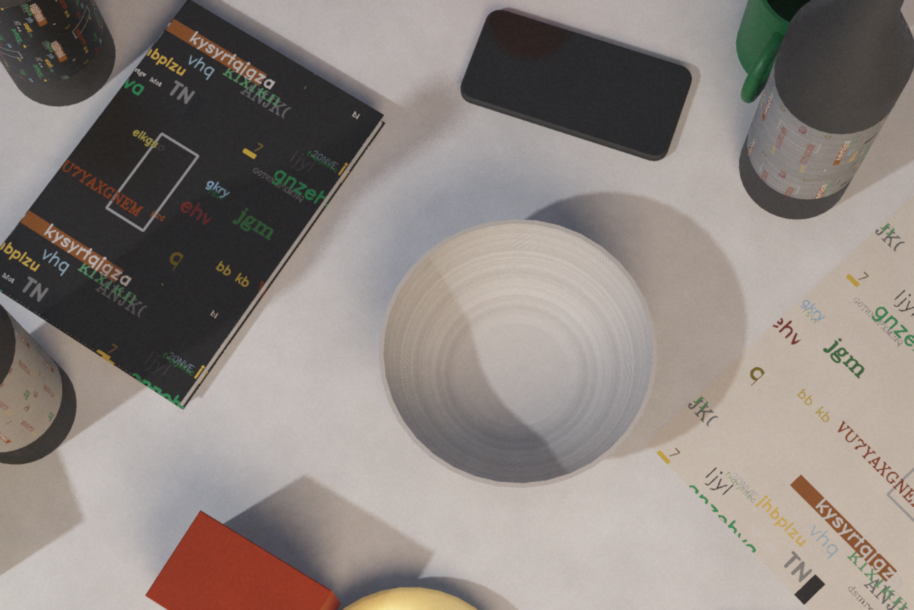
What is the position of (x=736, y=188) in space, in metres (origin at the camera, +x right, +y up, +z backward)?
(0.191, 0.079, -1.149)

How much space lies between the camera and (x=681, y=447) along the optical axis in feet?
3.601

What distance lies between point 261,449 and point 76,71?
0.941ft

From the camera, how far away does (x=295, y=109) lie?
3.793ft

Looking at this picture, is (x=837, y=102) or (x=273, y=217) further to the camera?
(x=273, y=217)

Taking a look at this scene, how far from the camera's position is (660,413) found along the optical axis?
1105 mm

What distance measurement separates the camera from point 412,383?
108.7cm

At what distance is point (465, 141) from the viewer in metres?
1.163

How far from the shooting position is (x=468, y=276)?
1108 millimetres

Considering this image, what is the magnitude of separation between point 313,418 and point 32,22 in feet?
1.018

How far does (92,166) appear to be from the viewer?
114.7 centimetres

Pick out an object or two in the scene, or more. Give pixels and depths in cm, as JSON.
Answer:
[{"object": "box", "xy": [232, 575], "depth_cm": 101.3}, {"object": "phone", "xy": [576, 85], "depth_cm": 116.5}]

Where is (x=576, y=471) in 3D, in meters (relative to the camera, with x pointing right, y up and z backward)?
(0.073, -0.102, -1.031)

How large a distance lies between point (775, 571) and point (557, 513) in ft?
0.470

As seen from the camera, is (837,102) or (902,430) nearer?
(837,102)

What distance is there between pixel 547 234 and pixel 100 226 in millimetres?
303

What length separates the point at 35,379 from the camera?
1.014 m
